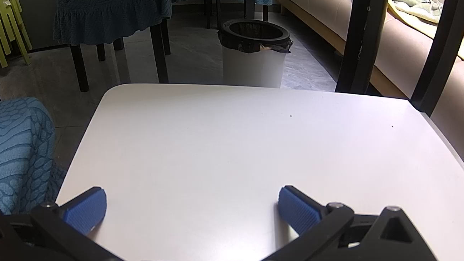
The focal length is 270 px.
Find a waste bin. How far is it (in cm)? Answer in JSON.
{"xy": [253, 53], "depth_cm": 72.5}
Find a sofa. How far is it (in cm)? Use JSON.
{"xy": [404, 51], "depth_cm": 59.8}
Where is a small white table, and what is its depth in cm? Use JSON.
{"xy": [252, 153], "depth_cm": 18.4}
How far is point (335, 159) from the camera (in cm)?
17.9
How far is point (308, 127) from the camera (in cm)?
20.6
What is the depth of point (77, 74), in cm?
103.5
